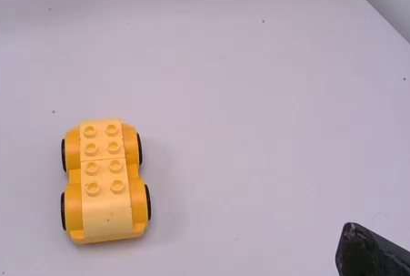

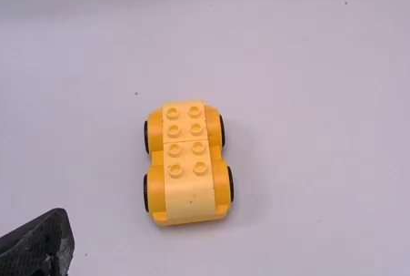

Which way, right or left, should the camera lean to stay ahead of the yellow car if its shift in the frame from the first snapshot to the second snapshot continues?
Right
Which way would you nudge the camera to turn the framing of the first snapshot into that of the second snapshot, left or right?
Left
